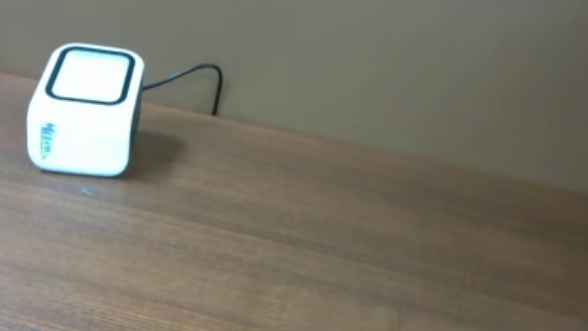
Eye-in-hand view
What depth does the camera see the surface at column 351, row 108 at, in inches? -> roughly 24.0 inches
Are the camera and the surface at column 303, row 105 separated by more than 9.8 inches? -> yes
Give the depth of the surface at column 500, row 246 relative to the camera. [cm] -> roughly 47.9 centimetres
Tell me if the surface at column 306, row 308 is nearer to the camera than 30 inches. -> yes
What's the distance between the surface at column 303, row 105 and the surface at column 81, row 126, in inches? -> roughly 10.7 inches
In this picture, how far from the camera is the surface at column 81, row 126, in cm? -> roughly 43.3 centimetres
